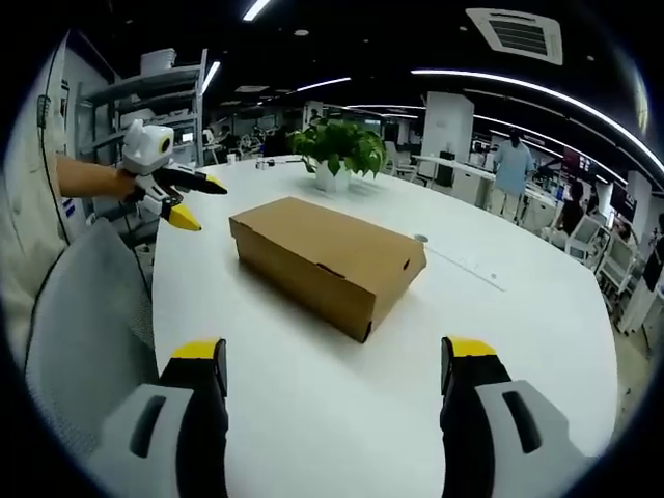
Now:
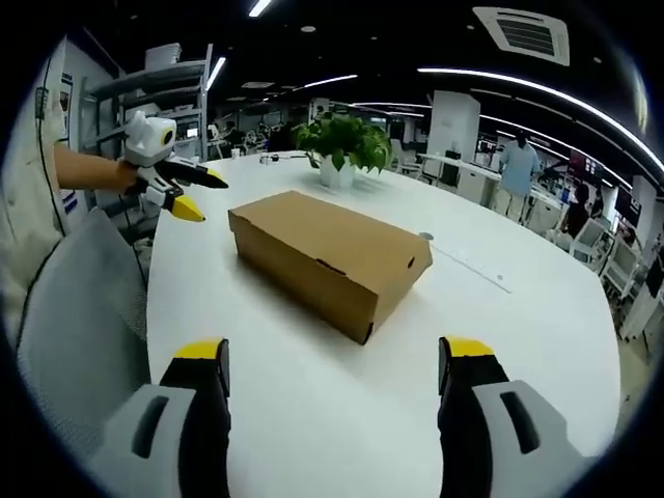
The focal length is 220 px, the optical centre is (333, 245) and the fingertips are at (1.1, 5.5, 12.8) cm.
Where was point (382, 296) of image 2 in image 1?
[379, 296]
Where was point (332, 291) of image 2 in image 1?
[332, 293]
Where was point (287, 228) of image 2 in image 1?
[288, 234]
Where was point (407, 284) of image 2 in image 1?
[403, 285]
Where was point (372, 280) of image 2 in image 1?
[369, 282]
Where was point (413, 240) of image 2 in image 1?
[408, 242]
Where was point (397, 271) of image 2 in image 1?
[393, 273]
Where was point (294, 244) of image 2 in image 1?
[294, 249]
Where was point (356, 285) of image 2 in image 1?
[355, 287]
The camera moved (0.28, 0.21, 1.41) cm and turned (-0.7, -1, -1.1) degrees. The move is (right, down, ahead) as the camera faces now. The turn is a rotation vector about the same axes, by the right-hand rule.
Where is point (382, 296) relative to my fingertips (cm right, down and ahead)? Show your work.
Match in image 1: (379, 296)
Lens distortion: small
Without the rotation = (379, 296) rotated by (0.7, 1, 1.1) degrees = (382, 294)
Disparity in y = 294 - 296 = -2 px, too small to triangulate
Depth by eye ~ 20.3 cm
Right of the camera ~ 4.7 cm
Down from the camera ~ 4.9 cm
Offset = (right, down, depth) - fingertips = (4.7, 4.9, 20.3) - (1.1, 5.5, 12.8) = (3.6, -0.6, 7.5) cm
Is that point where the fingertips would close? no
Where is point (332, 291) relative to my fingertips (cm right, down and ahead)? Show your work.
Match in image 1: (332, 293)
Lens distortion: small
Without the rotation = (332, 293) rotated by (0.7, 1, 1.1) degrees = (335, 290)
Disparity in x = 335 - 332 = 3 px, too small to triangulate
Depth by eye ~ 23.9 cm
Right of the camera = (x - centre x) * depth / focal length = (332 - 333) * 23.9 / 220 = -0.1 cm
Down from the camera = (y - centre y) * depth / focal length = (291 - 245) * 23.9 / 220 = 5.0 cm
Offset = (right, down, depth) - fingertips = (-0.1, 5.0, 23.9) - (1.1, 5.5, 12.8) = (-1.2, -0.5, 11.1) cm
Is that point where the fingertips would close? no
